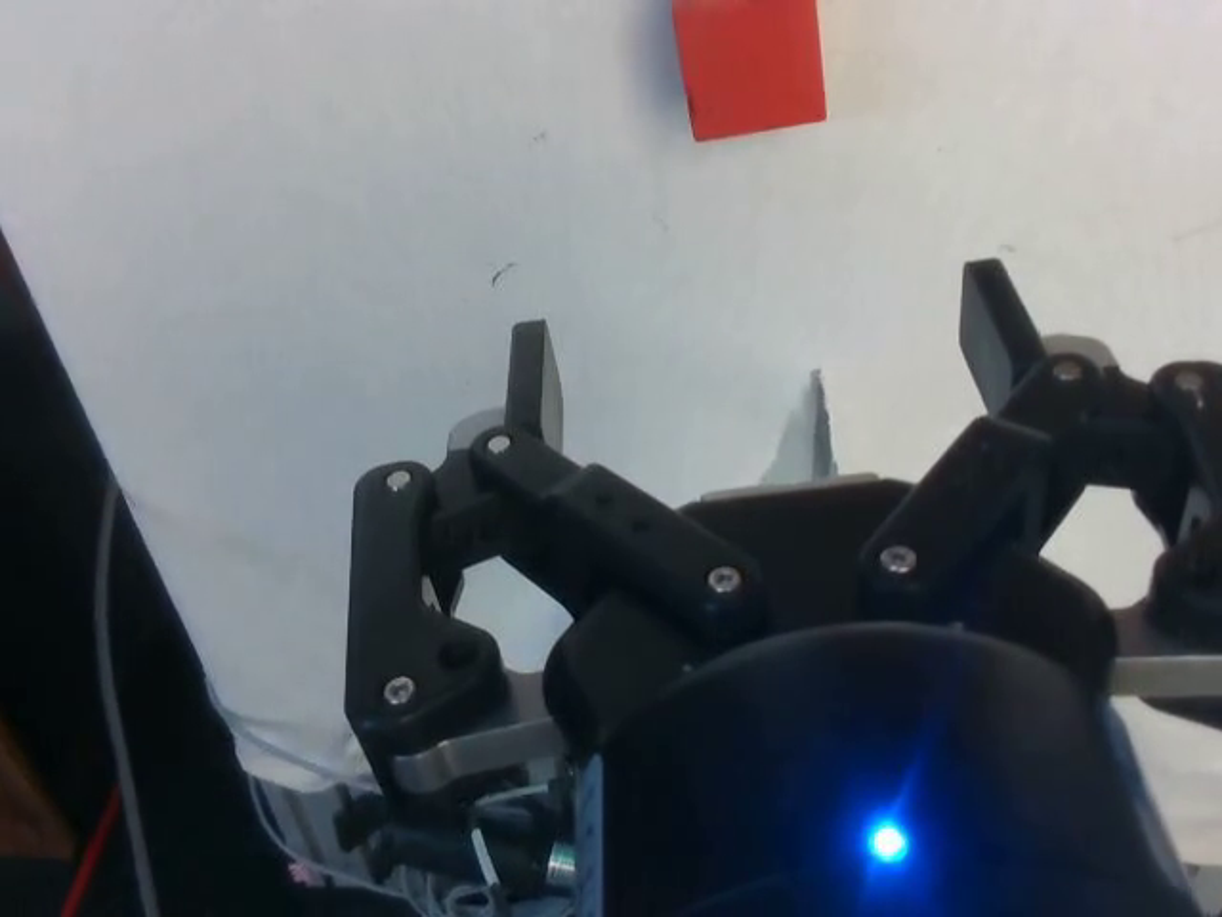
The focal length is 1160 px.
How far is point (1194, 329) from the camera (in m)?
0.523
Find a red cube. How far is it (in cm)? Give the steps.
Position in the image: (747, 69)
Opposite edges: (680, 72), (822, 56)
Size in pixels = √((822 − 680)² + (72 − 56)²) = 143 px
True size ≈ 4.9 cm
Distance from the camera = focal length × true size / size in pixels = 1160 × 4.9 / 143 = 39.7 cm
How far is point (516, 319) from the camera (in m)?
0.548
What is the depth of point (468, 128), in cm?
48.6
